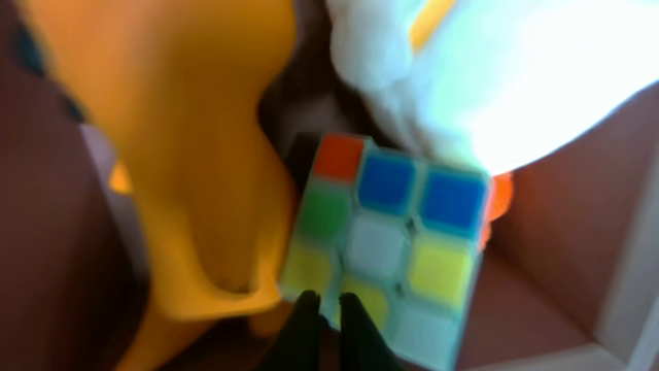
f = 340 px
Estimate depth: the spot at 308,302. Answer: 8.3 centimeters
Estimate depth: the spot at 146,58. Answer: 8.5 centimeters
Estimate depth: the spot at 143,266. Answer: 16.7 centimeters
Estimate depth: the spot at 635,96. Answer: 9.8 centimeters
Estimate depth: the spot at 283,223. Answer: 11.3 centimeters
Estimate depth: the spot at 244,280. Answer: 11.0 centimeters
